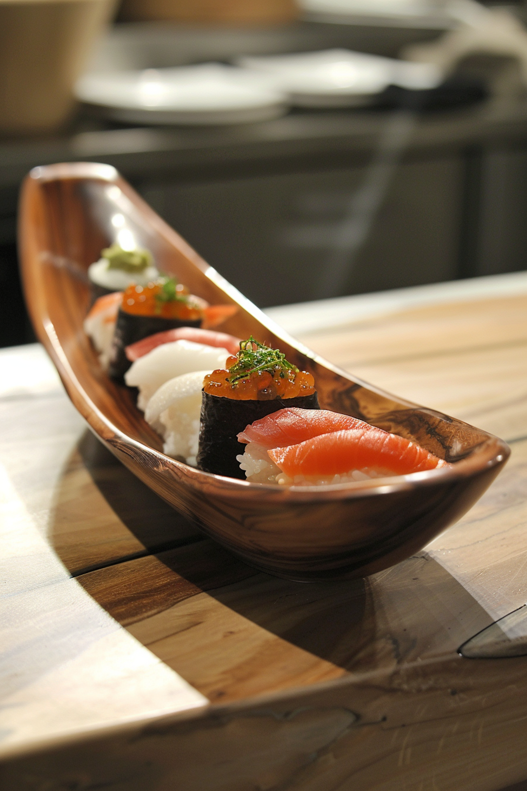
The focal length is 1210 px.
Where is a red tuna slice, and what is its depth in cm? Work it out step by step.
Location: (355, 455)
Edge pixels: (269, 456), (445, 461)
Size in the image = sqrt((445 - 269)**2 + (461 - 456)**2) = 176 px
Physical size ~ 6.6 cm
Depth = focal length * physical size / size in the image = 1210 * 6.6 / 176 = 45.4 cm
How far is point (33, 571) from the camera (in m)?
0.489
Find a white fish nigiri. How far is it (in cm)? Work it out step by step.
Location: (171, 365)
Edge pixels: (126, 383), (226, 349)
Size in the image = sqrt((226 - 126)**2 + (383 - 349)**2) = 106 px
Physical size ~ 5.1 cm
Depth = focal length * physical size / size in the image = 1210 * 5.1 / 106 = 58.2 cm
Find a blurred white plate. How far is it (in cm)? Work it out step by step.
Location: (184, 95)
Edge pixels: (75, 92), (285, 98)
Size in the image = sqrt((285 - 75)**2 + (98 - 92)**2) = 210 px
Physical size ~ 21.9 cm
Depth = focal length * physical size / size in the image = 1210 * 21.9 / 210 = 126.2 cm
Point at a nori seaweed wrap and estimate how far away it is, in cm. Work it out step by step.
Location: (246, 402)
Edge pixels: (197, 465), (284, 356)
Size in the image = sqrt((284 - 197)**2 + (465 - 356)**2) = 139 px
Physical size ~ 5.8 cm
Depth = focal length * physical size / size in the image = 1210 * 5.8 / 139 = 50.5 cm
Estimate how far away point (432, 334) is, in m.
0.766
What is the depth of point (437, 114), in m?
1.429
